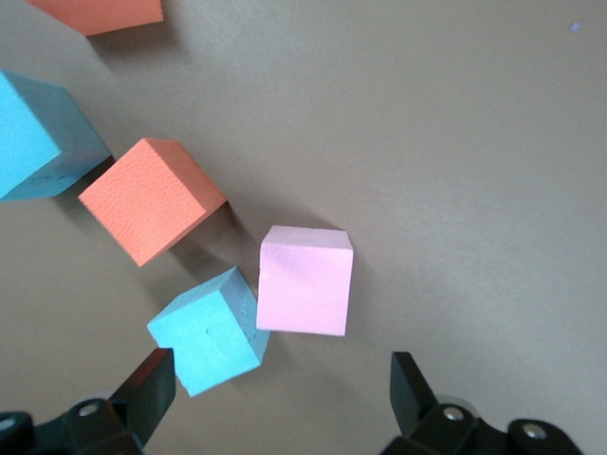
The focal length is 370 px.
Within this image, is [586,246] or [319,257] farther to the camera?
[586,246]

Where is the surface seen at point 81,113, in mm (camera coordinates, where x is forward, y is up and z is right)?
(282, 92, -174)

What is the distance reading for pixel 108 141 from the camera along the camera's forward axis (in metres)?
0.287

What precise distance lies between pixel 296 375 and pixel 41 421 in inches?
9.42

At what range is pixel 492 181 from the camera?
0.286m

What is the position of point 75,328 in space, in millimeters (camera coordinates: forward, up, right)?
(317, -84, -201)

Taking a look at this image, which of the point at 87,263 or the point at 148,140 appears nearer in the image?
the point at 148,140

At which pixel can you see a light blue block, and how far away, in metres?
[210,330], 0.252 metres

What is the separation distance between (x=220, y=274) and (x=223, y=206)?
5.7 centimetres

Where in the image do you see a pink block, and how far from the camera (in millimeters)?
[306, 281], 239 millimeters

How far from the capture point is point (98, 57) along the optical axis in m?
0.276

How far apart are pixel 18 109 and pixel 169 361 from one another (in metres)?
0.197

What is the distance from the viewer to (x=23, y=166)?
23.3 cm

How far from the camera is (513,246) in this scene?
29.5 centimetres

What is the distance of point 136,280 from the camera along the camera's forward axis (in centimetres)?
30.8

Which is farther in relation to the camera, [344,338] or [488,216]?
[344,338]

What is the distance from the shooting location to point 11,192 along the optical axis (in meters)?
0.241

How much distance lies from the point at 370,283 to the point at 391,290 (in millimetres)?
18

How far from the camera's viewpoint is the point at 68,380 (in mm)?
326

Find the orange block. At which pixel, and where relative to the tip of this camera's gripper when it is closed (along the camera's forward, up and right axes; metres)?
(153, 199), offset (0.069, 0.083, -0.087)
